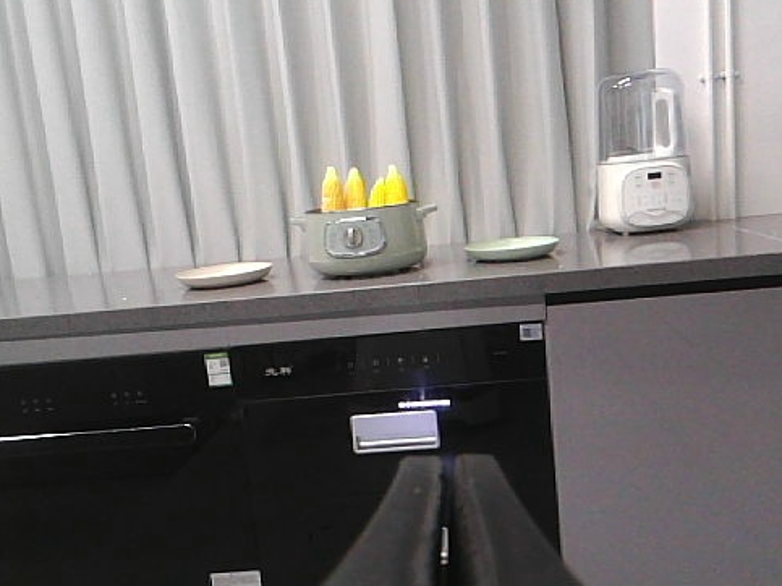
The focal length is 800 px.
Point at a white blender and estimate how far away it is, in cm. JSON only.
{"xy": [643, 152], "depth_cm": 184.1}
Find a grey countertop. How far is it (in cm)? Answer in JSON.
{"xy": [659, 256], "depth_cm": 147.8}
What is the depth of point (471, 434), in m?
1.507
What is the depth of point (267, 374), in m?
1.498
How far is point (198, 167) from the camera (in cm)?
204.7
